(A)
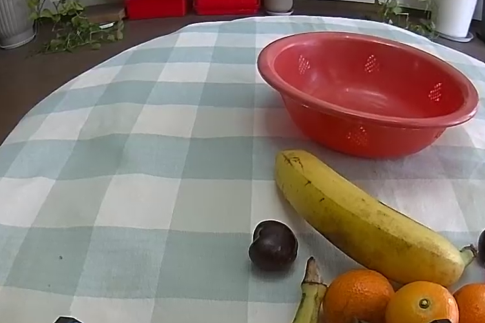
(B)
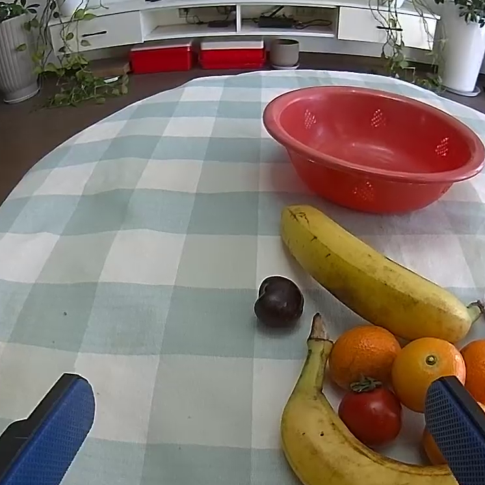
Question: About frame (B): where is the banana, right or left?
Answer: right

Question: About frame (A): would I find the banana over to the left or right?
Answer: right

